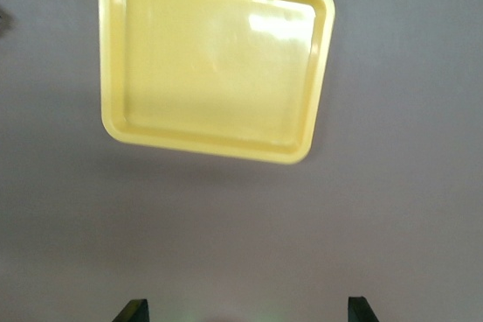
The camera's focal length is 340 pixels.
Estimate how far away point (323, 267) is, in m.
0.647
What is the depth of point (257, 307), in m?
0.676
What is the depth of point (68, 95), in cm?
53.8
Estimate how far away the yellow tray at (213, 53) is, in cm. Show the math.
Actual size ~ 32.9 cm
Opposite edges: (101, 45), (322, 75)
Size in pixels = sqrt((322 - 101)**2 + (75 - 45)**2) = 223 px
Distance = focal length * actual size / size in pixels = 340 * 32.9 / 223 = 50.2 cm
